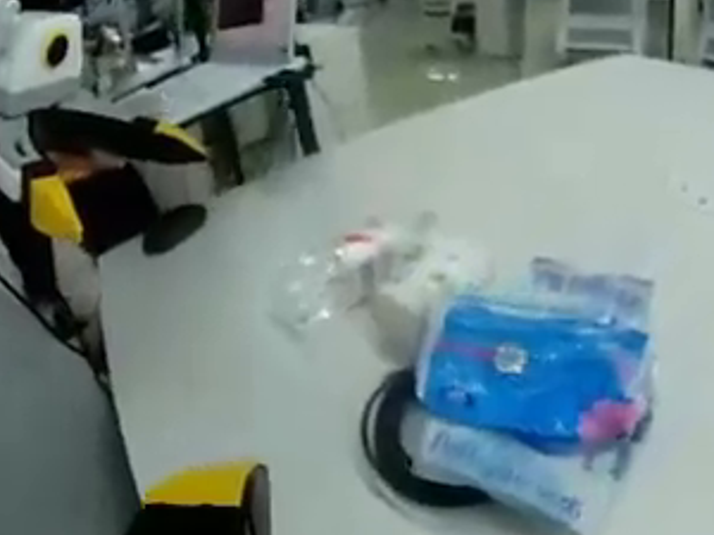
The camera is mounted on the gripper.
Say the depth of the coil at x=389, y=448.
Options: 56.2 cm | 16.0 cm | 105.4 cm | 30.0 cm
30.0 cm

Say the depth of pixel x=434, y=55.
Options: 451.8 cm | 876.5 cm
451.8 cm

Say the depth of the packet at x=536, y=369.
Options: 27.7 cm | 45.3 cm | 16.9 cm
27.7 cm

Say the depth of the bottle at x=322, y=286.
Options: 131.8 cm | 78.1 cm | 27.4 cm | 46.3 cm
46.3 cm

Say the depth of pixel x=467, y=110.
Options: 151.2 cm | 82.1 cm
82.1 cm

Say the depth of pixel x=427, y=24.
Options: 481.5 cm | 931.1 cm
481.5 cm

